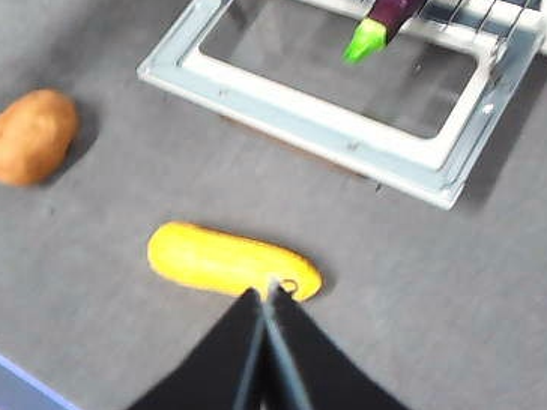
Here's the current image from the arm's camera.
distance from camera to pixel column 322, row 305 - 504 millimeters
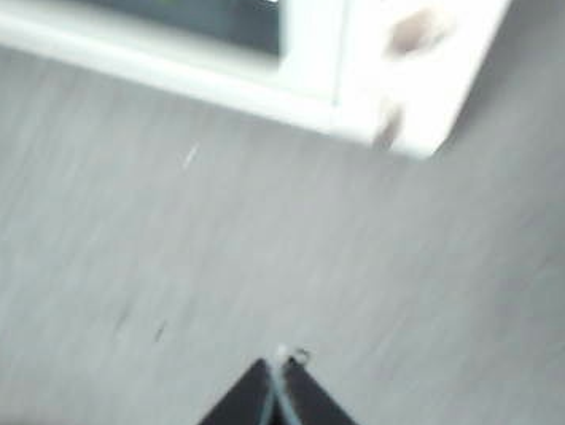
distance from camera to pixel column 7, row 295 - 434 millimeters
